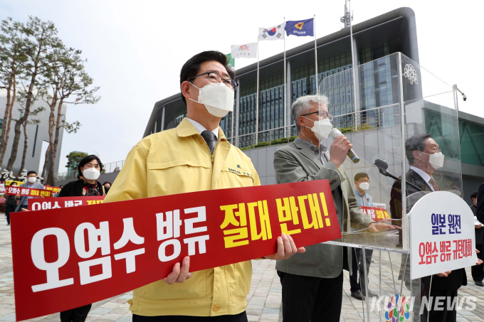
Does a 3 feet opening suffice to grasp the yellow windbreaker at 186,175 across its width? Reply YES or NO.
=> YES
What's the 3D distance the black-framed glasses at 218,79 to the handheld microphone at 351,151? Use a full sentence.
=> The Euclidean distance from the black-framed glasses at 218,79 to the handheld microphone at 351,151 measures 1.8 feet.
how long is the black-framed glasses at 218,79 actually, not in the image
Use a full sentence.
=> Physically, the black-framed glasses at 218,79 are about 0.5 feet in length.
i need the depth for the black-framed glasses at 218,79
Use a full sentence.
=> Along the camera's viewing axis, the black-framed glasses at 218,79 are 4.1 feet out.
